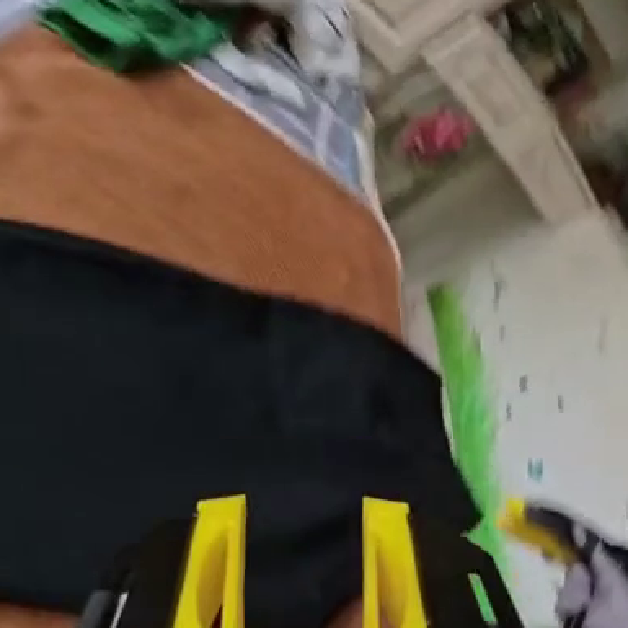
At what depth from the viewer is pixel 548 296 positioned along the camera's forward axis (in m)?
2.572

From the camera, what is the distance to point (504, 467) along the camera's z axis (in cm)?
225.0

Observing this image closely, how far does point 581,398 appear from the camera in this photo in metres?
2.152

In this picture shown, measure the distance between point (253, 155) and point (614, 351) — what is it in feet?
6.690

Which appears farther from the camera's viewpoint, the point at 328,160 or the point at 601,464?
the point at 601,464

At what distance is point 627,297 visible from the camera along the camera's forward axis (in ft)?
7.260

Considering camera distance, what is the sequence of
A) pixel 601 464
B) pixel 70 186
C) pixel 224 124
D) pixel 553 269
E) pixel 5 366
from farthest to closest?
pixel 553 269 > pixel 601 464 > pixel 224 124 > pixel 70 186 > pixel 5 366

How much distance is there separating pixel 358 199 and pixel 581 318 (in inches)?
67.17

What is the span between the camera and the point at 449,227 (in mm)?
3383

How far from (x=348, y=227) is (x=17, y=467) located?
3.116 feet

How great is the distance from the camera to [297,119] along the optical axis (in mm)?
1315

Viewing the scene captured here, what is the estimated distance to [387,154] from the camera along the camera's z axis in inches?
92.29

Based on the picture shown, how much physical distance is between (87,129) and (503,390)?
7.877 ft

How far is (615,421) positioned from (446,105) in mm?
1681

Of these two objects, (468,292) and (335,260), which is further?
(468,292)

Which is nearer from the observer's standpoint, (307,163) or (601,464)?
(307,163)

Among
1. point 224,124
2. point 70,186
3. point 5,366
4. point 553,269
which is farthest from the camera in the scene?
point 553,269

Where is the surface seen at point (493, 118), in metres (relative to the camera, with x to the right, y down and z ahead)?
(0.825, -0.994, 2.147)

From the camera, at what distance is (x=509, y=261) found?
2.884 m

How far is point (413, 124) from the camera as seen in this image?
86.86 inches

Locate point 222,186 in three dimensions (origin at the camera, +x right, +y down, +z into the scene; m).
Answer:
(-0.163, -0.243, 0.872)

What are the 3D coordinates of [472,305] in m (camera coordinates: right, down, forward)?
(1.002, -0.094, 2.956)

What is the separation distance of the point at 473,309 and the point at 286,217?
87.73 inches
